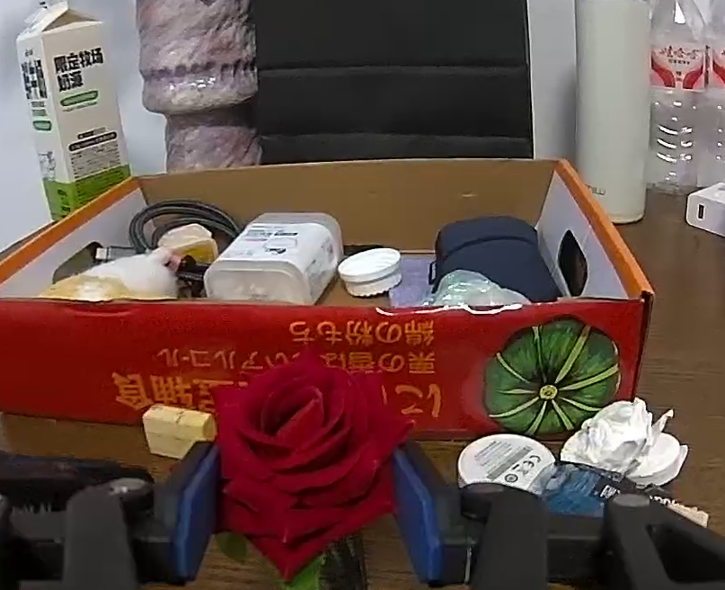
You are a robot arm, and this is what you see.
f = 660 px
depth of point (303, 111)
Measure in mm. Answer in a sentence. Point (303, 111) appears at a camera distance of 603 millimeters.
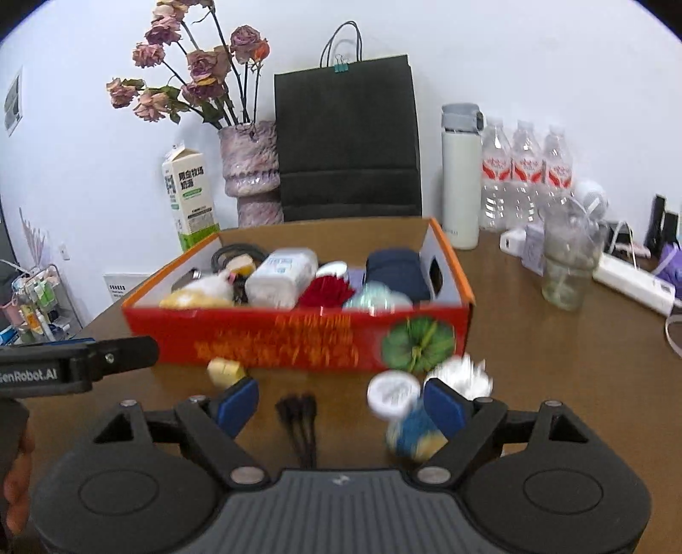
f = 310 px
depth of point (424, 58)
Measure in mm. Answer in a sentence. Point (424, 58) appears at a camera distance of 442 millimeters.
